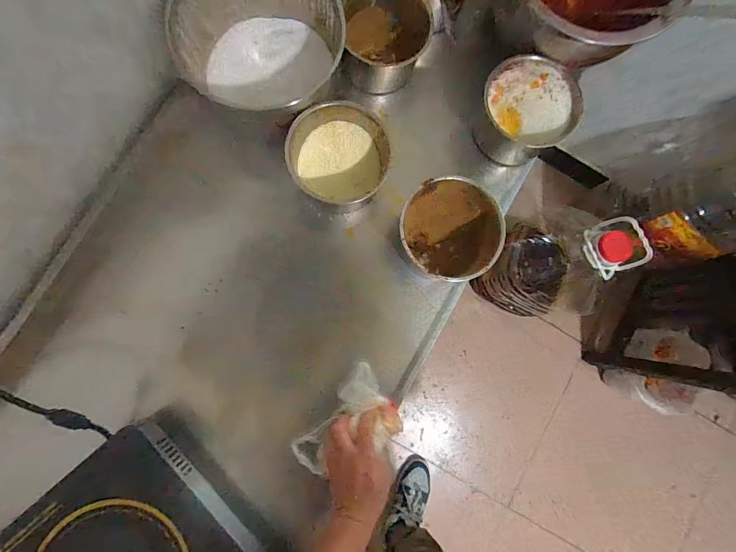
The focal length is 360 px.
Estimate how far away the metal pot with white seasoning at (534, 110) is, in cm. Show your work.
Edge pixels: (522, 54), (522, 165)
Physical size ≈ 18.5 cm
Size in the image = 165 - 54 = 111 px
Depth = focal length * physical size / size in the image = 360 * 18.5 / 111 = 60.0 cm
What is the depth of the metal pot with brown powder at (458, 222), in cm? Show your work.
Edge pixels: (399, 228), (505, 228)
Physical size ≈ 17.0 cm
Size in the image = 505 - 399 = 106 px
Depth = focal length * physical size / size in the image = 360 * 17.0 / 106 = 57.7 cm
